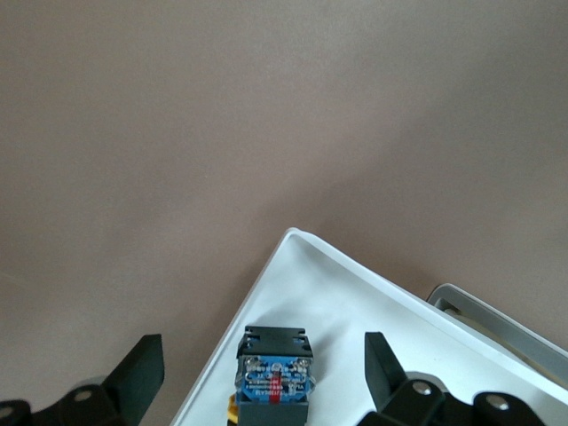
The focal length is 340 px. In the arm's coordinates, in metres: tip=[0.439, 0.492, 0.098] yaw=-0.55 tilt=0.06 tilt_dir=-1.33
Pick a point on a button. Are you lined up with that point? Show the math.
Button: at (273, 375)
Spot straight below the gripper: (264, 283)
Error right in the image: about 0.005 m
Error up in the image: about -0.019 m
Image right, in the arm's axes = (cos(yaw), sin(yaw)) = (cos(-0.55), sin(-0.55)) = (0.853, -0.523)
Image up, in the arm's axes = (-sin(yaw), cos(yaw)) = (0.523, 0.853)
Move = error right * image right + error up * image up = 0.005 * (0.853, -0.523) + (-0.019) * (0.523, 0.853) = (-0.006, -0.019) m
Target = tip + move = (0.439, 0.492) + (-0.006, -0.019) = (0.433, 0.473) m
Length of the move = sqrt((-0.006)^2 + (-0.019)^2) = 0.01992 m
Lined up (within 0.02 m)? 0.01992 < 0.02, so yes
